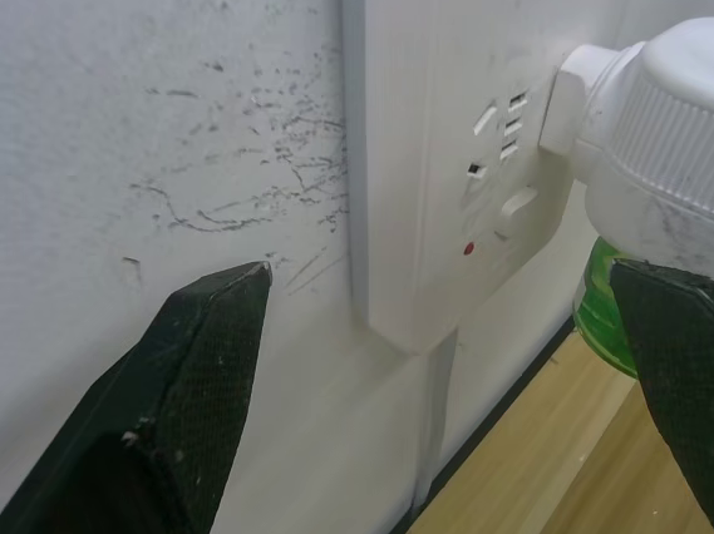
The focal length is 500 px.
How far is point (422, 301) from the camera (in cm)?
14.0
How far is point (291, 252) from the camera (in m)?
0.117
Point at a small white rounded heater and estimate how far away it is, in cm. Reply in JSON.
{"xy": [679, 128], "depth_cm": 9.0}
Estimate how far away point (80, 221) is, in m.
0.081
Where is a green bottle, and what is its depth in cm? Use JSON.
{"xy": [595, 297], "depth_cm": 12.3}
